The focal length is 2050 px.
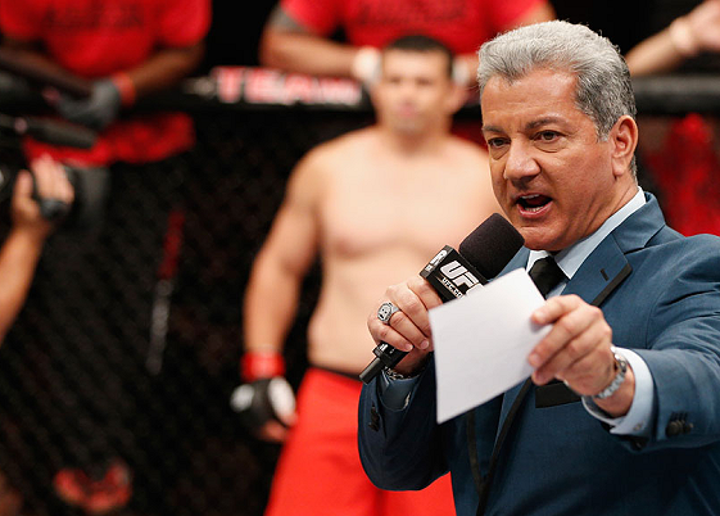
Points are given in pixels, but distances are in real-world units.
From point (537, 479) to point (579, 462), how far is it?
0.07 m

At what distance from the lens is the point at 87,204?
477 cm

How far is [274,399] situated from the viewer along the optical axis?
489 cm

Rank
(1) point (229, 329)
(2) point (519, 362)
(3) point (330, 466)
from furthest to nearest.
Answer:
(1) point (229, 329) → (3) point (330, 466) → (2) point (519, 362)

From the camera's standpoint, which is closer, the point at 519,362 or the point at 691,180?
the point at 519,362

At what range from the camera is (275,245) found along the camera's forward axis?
5152mm

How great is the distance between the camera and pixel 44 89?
206 inches

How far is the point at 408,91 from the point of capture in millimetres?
4889

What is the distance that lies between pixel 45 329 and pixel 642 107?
1701 mm

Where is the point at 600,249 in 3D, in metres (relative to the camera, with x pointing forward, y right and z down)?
(2.32, 0.27, -0.01)

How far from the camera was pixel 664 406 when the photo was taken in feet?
6.16

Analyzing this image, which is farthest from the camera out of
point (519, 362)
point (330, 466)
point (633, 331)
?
point (330, 466)

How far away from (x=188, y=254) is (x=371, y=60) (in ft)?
3.43

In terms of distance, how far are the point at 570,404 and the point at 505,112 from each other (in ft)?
1.09

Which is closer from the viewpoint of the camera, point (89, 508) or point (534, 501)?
point (534, 501)

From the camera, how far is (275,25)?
5.72 metres

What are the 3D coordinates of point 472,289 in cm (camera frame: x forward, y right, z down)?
(208, 11, 3)

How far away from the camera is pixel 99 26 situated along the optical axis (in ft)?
18.0

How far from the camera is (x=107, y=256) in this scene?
5.56 meters

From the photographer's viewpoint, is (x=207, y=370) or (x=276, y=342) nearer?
(x=276, y=342)

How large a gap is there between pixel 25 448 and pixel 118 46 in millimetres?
1197

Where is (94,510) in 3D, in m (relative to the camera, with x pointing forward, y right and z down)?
(5.37, -0.70, 0.66)

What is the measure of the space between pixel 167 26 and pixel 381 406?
10.9ft
